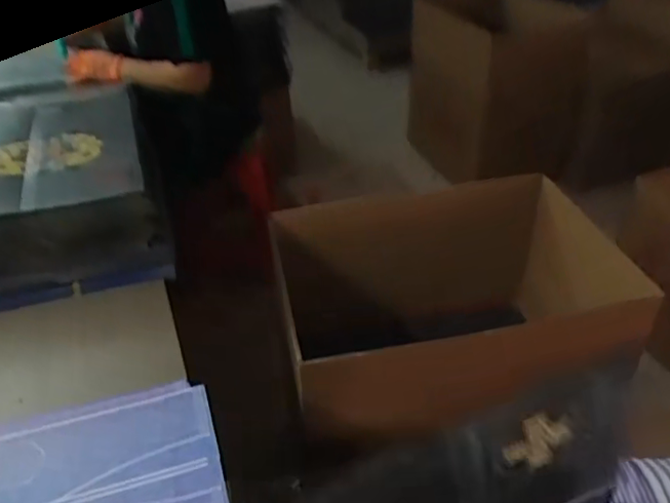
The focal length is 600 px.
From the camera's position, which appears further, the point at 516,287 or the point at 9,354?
the point at 516,287

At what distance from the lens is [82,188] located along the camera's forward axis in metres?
0.97

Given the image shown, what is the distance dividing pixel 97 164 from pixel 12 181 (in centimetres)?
13.2

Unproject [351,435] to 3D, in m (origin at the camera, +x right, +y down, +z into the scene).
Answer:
(0.027, 0.310, 1.008)

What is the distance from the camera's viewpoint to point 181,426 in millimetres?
692

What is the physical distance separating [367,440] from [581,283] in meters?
0.92

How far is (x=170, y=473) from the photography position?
631 millimetres

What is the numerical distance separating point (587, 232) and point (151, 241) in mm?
1144

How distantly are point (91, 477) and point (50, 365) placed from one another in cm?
29.7

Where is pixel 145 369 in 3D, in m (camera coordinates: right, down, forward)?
(-0.293, 0.181, 0.915)

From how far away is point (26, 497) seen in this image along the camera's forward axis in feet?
2.03

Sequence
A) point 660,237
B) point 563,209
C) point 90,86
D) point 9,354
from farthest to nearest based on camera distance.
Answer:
1. point 90,86
2. point 660,237
3. point 563,209
4. point 9,354

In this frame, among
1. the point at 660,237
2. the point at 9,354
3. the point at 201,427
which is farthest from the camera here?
the point at 660,237

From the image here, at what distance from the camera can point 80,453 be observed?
0.66m

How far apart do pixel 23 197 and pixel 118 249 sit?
16.3cm

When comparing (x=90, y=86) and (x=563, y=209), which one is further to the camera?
(x=90, y=86)

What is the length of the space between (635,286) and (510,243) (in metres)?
0.43

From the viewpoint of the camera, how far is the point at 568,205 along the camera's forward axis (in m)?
1.52

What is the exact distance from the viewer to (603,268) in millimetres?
1645

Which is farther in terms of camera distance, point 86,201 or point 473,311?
point 473,311

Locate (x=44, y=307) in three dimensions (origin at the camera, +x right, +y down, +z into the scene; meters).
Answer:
(-0.440, 0.085, 0.894)

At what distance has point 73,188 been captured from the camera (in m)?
0.97

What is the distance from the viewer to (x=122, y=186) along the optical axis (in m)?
0.96
